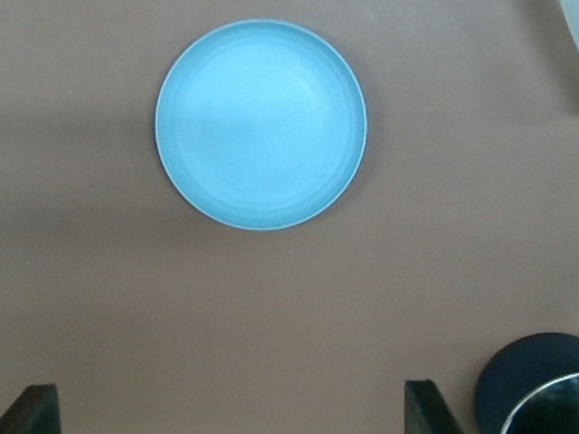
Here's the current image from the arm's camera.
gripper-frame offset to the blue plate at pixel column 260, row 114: Right by 3 millimeters, up by 72 millimeters and forward by 417 millimeters
